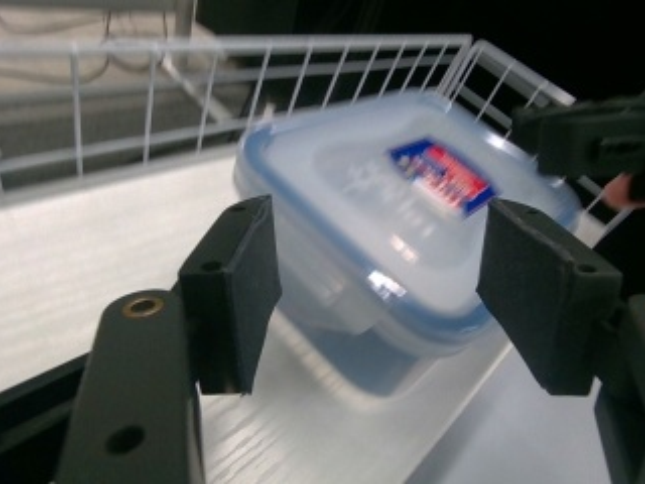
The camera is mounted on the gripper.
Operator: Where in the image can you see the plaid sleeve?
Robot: I can't tell, because I don't see any plaid sleeve.
Operator: What's the distance to the shelf near (x=47, y=273) from the camera position?
Robot: Depth: 35.9 centimeters.
